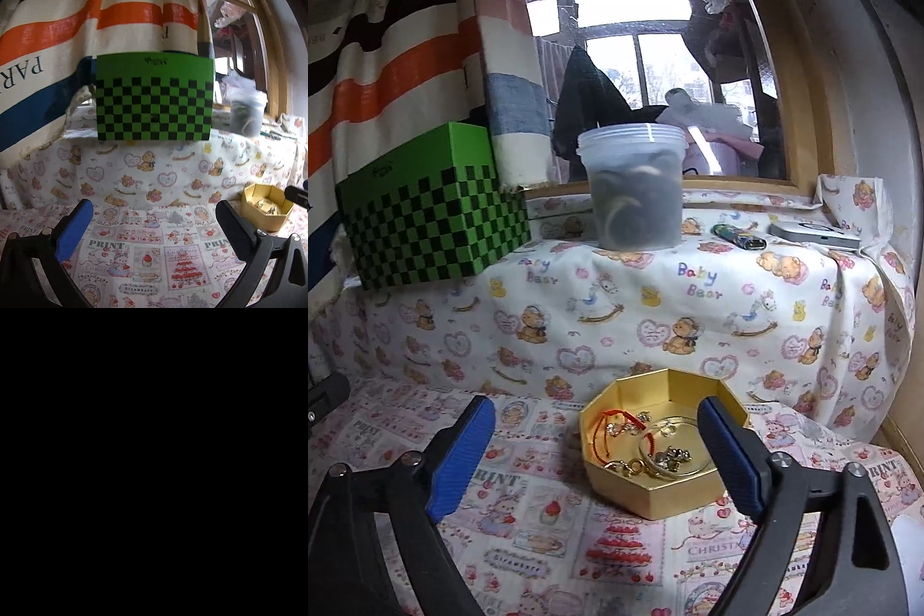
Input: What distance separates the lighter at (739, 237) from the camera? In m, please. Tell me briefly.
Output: Roughly 0.230 metres.
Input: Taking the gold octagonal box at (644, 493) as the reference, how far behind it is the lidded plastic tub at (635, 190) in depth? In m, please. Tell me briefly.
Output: 0.074 metres behind.
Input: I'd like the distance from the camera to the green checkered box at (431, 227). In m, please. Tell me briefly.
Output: About 0.198 metres from the camera.
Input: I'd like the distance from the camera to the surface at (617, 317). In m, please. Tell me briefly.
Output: Depth: 0.240 metres.
